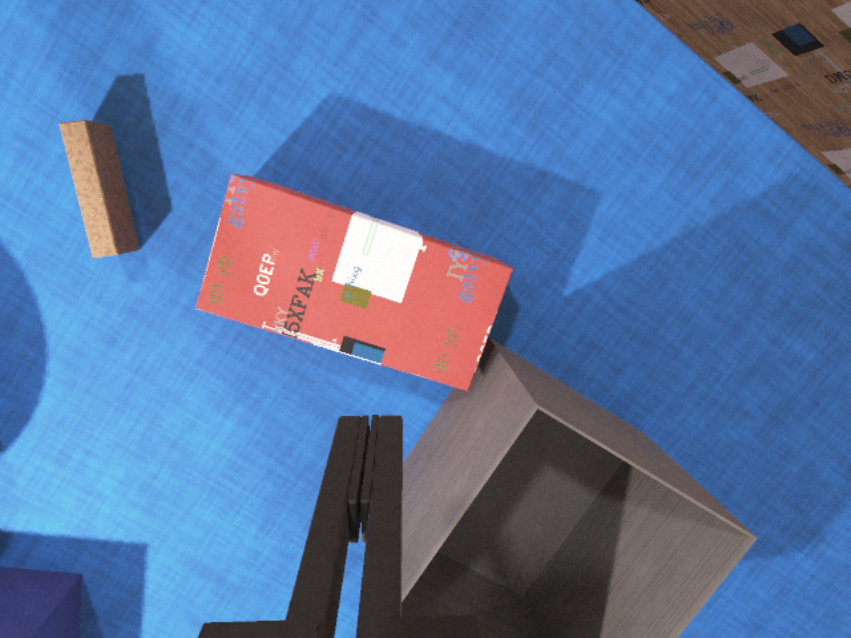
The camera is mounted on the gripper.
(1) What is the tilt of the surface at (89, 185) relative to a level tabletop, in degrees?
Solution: 0
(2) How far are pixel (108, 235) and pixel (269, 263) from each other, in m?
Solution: 0.104
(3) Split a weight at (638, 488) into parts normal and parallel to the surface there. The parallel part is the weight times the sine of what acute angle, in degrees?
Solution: 90
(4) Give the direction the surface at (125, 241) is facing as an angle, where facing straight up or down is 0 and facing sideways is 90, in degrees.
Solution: 90
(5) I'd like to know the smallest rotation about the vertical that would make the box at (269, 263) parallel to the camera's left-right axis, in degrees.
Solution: 19
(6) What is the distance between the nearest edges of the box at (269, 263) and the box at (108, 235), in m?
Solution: 0.058
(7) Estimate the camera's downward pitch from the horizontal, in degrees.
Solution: 77
